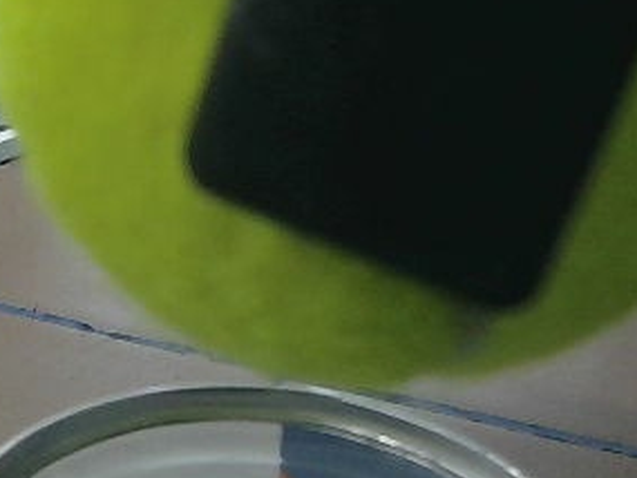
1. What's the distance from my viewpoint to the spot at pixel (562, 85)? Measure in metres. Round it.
0.09 m
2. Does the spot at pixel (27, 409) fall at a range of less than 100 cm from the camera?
yes
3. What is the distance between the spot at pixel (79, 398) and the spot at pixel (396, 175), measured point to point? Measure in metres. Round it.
0.52 m
